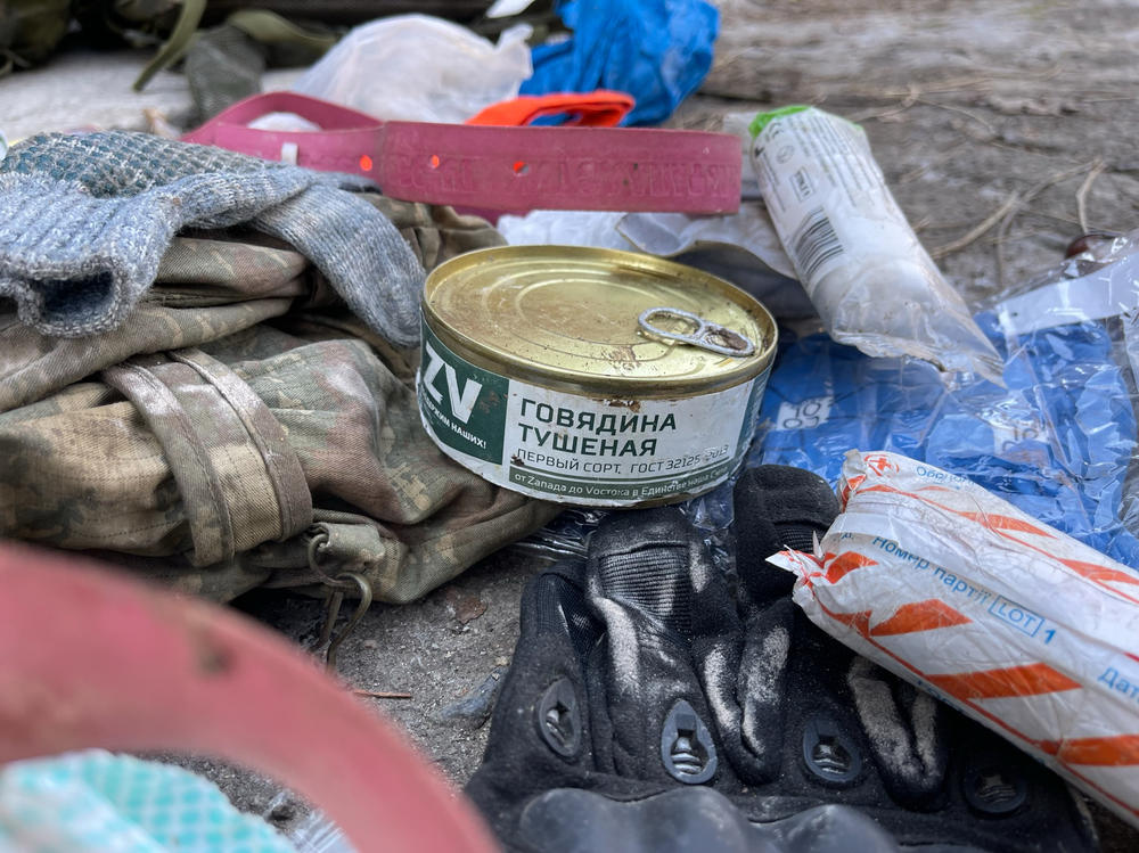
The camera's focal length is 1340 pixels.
Please tell me the depth of the metal can lid located at (598, 318) as seen from the camera. (Unit: metres)
Approx. 0.408 metres.
How far does the camera sit from the orange plastic item located at (557, 105)? (Unit: metres)
Approx. 0.546 metres.
I need to know if pixel (639, 271) is closer than 0.2 metres to the camera. Answer yes or no.
No.
How far is the white plastic bag located at (860, 244) from me, looking through this camera? (Unit: metres)
Approx. 0.427 metres.
how far away is the red plastic object located at (497, 161) from the camera in this shot
(Unit: metres)
Approx. 0.436 metres.
whats closer to the camera pixel (810, 448) or pixel (343, 543)
Pixel (343, 543).
quick q: the canned meat tin located at (591, 372) under 0.2 metres from the cam? Answer yes or no.
No.
